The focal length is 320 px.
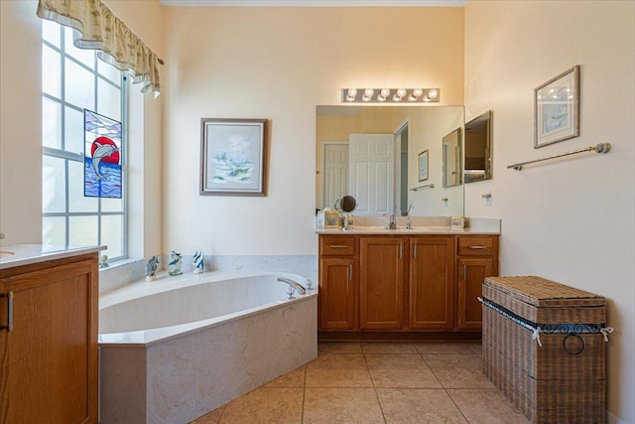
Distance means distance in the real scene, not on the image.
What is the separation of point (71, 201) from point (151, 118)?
1.01 m

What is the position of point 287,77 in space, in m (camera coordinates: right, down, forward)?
(-0.28, -1.23, 2.93)

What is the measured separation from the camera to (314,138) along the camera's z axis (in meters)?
2.94

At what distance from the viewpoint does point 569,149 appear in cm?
174

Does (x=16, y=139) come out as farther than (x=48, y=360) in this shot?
Yes

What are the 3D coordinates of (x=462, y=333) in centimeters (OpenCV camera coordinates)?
(116, 97, 256)

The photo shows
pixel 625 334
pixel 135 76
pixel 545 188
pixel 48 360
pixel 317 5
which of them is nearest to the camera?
pixel 48 360

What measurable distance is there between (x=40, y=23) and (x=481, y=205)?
3.13 meters

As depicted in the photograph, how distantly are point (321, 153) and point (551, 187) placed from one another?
1747 mm

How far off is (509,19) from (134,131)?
9.84 ft

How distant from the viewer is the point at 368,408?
171 centimetres

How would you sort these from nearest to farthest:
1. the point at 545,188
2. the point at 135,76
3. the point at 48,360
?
the point at 48,360 → the point at 545,188 → the point at 135,76

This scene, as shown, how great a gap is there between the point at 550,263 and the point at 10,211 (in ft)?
9.42

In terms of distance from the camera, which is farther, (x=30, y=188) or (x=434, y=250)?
(x=434, y=250)

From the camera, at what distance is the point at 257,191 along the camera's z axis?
2930 millimetres

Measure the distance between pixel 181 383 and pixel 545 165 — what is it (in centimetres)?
233

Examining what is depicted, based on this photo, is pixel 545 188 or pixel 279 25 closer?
pixel 545 188

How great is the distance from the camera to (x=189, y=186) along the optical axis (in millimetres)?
2943

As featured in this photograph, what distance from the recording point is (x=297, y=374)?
6.68 ft

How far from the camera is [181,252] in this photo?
116 inches

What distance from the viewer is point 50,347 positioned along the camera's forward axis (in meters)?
1.14

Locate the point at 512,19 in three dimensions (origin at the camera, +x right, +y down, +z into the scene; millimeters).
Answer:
(1374, -1357, 2258)

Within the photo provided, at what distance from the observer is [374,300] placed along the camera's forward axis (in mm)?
2482
